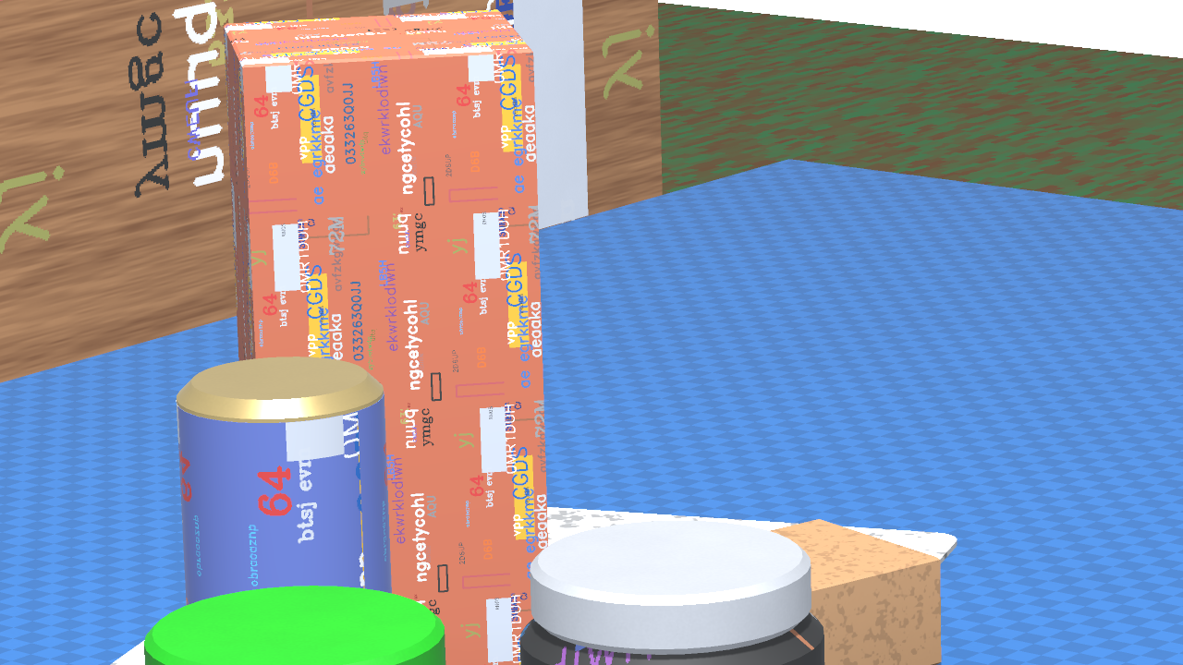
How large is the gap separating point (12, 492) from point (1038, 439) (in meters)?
0.36

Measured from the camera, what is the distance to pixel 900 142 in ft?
18.98

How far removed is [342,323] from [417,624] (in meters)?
0.20

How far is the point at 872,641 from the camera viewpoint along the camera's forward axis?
1351 millimetres

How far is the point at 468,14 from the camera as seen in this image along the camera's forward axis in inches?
51.79

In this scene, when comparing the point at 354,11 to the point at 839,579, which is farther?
the point at 354,11

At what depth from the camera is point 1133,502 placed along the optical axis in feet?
5.05

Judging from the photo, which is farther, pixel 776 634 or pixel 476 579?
pixel 476 579

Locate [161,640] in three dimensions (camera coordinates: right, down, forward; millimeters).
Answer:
(-100, 72, 1071)

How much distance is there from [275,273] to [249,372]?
8.0 cm

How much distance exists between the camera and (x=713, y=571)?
1.13 meters

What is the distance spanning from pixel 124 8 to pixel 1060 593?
60.0 cm

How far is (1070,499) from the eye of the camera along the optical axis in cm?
154.7

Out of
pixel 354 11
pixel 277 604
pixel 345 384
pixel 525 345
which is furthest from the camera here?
pixel 354 11

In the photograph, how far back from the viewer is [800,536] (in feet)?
4.55

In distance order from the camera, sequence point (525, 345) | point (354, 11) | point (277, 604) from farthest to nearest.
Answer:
point (354, 11) → point (525, 345) → point (277, 604)

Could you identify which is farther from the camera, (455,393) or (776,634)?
(455,393)

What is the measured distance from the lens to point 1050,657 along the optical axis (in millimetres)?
1379

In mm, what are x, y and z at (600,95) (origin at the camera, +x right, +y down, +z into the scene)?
(4, -110, 2139)

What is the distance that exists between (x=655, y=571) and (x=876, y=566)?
23.2 cm

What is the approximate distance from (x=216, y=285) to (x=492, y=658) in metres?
0.68

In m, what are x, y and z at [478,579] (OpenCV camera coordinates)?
(-0.032, 0.069, 1.289)

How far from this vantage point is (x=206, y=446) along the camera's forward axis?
116.3 centimetres
